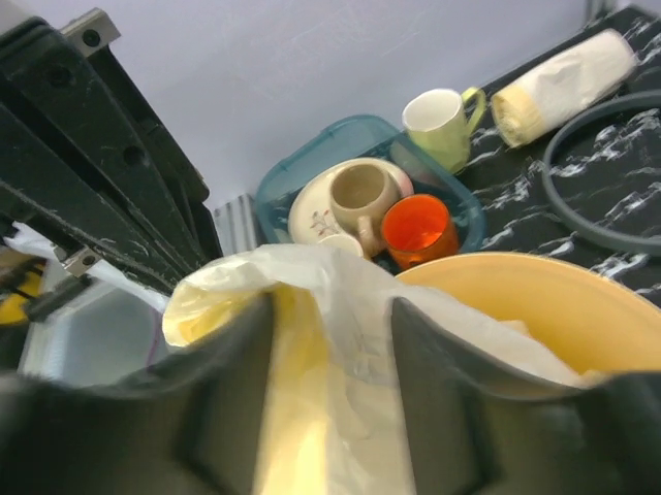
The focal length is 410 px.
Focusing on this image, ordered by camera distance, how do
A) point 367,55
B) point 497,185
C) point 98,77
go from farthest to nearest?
point 367,55
point 497,185
point 98,77

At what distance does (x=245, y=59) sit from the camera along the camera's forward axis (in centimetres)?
63.7

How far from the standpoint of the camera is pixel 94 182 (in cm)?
15.0

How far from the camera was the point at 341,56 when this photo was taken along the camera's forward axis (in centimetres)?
66.9

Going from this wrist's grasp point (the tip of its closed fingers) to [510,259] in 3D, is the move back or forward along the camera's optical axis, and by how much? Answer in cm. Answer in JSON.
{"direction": "forward", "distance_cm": 11.1}

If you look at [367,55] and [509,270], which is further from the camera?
[367,55]

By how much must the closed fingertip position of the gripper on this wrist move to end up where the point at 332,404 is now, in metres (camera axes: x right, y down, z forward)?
(0.001, 0.039, 0.004)

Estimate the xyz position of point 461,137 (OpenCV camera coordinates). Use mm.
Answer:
(179, -161, 569)

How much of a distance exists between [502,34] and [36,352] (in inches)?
44.25

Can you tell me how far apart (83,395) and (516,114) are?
63.2cm

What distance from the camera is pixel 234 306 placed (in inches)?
5.81

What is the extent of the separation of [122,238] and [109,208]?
0.012 m

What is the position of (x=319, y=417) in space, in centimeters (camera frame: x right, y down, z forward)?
(-0.6, 6.3, 15.4)

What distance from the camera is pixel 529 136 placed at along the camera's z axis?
57.8 centimetres

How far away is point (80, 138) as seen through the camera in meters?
0.141

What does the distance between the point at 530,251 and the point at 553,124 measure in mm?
205

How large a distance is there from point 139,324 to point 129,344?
41 mm

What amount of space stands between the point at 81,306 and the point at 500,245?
2.822 ft

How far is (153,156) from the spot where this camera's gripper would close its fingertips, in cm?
10.1

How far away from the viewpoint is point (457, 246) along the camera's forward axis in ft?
1.661

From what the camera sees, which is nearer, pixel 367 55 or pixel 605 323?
pixel 605 323

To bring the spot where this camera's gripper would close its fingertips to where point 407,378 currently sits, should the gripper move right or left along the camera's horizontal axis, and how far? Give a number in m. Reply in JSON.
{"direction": "right", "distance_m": 0.022}

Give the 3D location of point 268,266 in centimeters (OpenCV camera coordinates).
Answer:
(-2.3, 0.5, 14.0)

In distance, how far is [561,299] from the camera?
0.254m

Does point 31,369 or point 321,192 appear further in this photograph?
point 31,369

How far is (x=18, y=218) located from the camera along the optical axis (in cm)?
15.9

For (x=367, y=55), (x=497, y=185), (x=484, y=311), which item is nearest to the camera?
(x=484, y=311)
